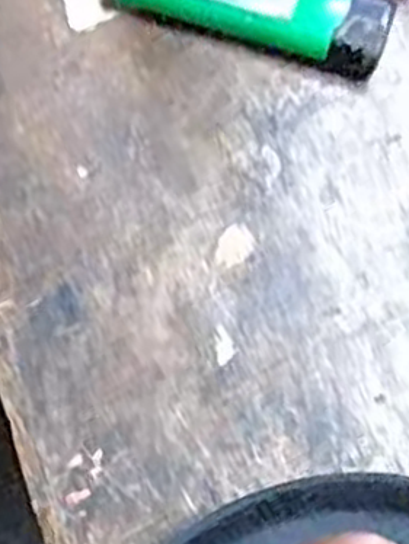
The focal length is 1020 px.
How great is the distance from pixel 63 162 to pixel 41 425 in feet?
0.255

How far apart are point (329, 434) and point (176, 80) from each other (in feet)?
0.375

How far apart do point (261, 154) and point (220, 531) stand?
4.41 inches

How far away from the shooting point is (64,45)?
311 mm

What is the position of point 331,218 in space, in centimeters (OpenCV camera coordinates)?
(3.6, -1.5, 29.6)

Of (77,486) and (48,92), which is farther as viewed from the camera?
(48,92)

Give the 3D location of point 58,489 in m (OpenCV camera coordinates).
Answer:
(-0.039, 0.059, 0.269)

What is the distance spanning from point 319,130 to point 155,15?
60 mm

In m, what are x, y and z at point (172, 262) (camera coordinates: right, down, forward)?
(-0.009, -0.002, 0.292)

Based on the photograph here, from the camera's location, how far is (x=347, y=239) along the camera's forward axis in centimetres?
29.4

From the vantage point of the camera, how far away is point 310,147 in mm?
303

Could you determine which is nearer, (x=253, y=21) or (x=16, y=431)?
(x=16, y=431)

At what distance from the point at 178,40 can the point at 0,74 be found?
0.177 feet

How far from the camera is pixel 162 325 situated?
285mm

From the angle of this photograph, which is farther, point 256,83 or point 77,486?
point 256,83

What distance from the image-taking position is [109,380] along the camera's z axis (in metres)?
0.279

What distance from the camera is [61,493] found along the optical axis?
0.883 ft

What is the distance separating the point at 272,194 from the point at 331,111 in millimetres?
31

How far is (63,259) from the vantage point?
0.291m

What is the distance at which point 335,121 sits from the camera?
0.305m

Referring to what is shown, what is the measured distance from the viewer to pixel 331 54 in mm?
305
